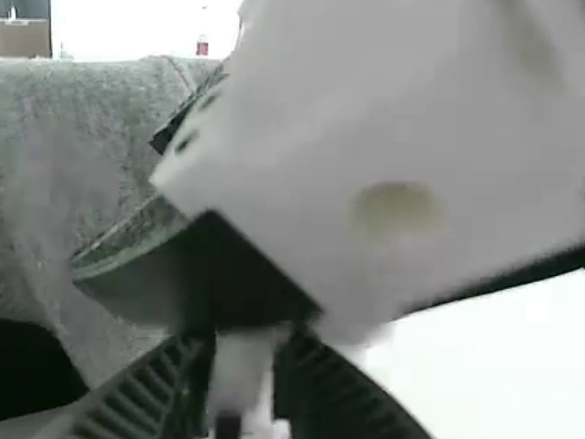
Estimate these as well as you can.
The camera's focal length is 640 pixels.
- Range to pixel x=165, y=3 (centimeters)? Answer in a sentence.
- Along the camera's viewing axis, pixel x=165, y=3 is 210.9 cm out.
- Checking: how far is pixel x=323, y=354 from pixel x=38, y=215 (centimeters)? Tell me briefly.
- Straight-line distance, pixel x=323, y=354 to pixel x=38, y=215: 29.2 cm.
- At what distance from the camera does pixel x=38, y=215 appear (centimeters)? Answer in a sentence.
- Relative to the camera, pixel x=38, y=215 sits at a depth of 36.6 cm.
